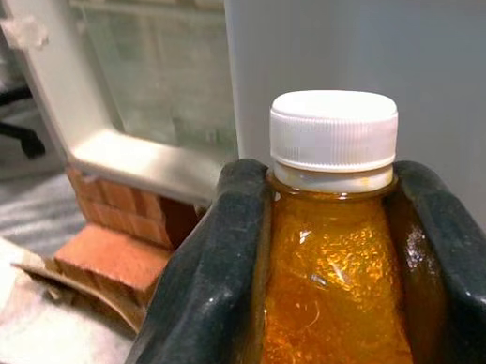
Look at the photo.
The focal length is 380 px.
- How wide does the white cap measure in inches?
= 1.0
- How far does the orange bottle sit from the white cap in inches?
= 1.4
